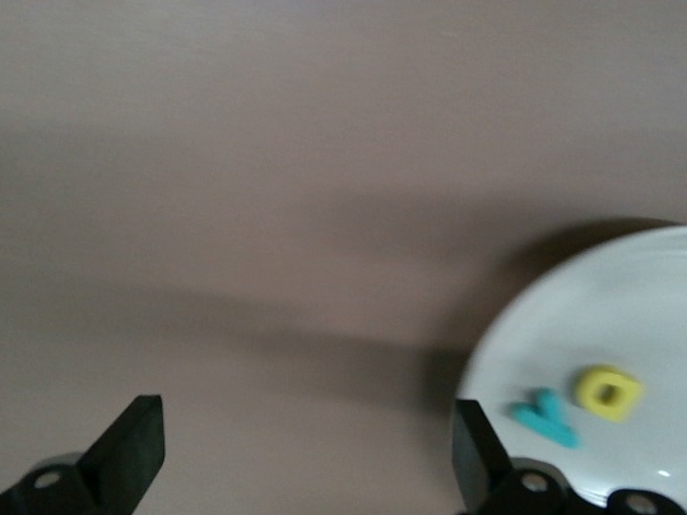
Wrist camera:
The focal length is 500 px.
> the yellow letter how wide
2.8 cm.
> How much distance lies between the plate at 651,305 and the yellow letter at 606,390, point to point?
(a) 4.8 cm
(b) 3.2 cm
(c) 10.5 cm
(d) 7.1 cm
(a)
